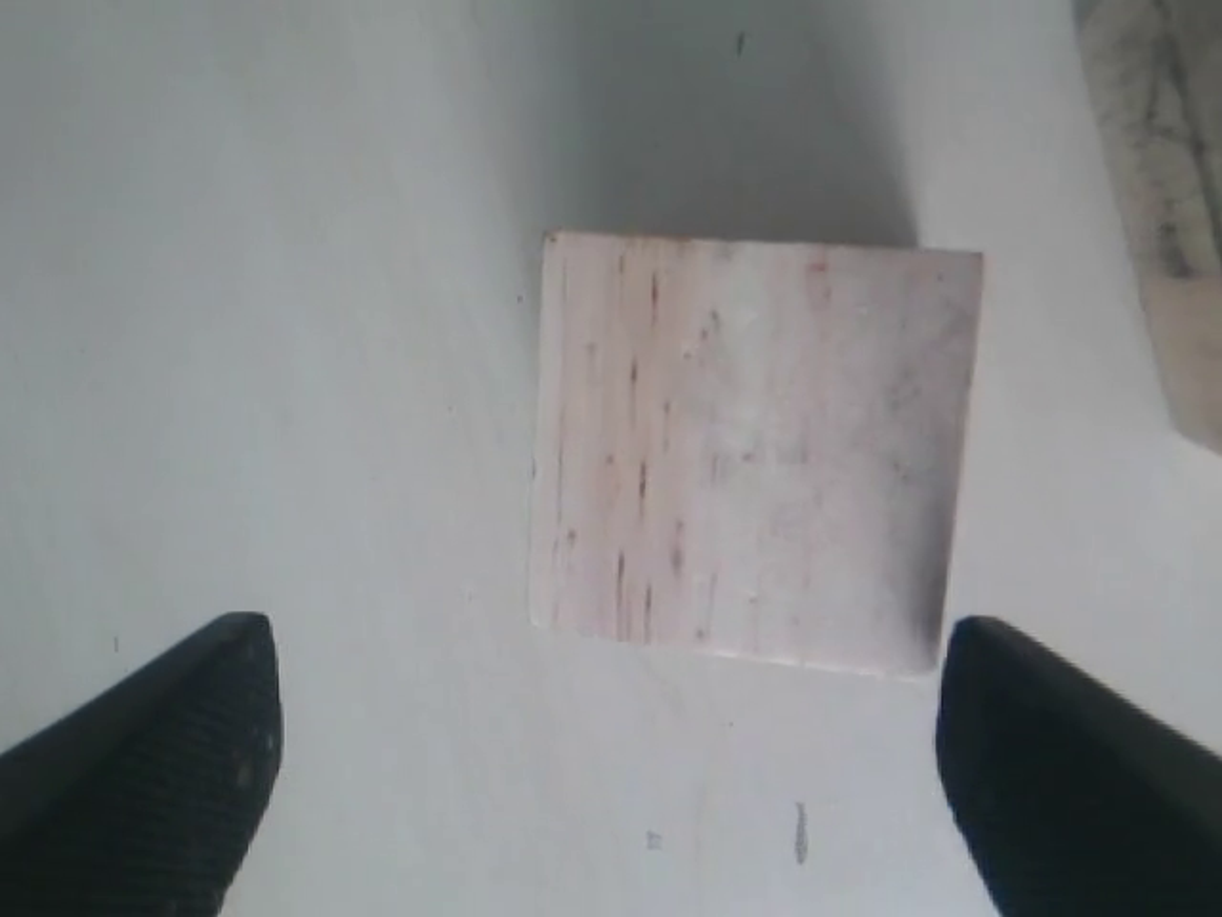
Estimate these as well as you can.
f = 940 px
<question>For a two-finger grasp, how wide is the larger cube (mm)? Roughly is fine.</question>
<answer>About 60 millimetres, judging by the image.</answer>
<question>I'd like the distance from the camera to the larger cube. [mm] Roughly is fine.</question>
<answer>That's 132 millimetres.</answer>
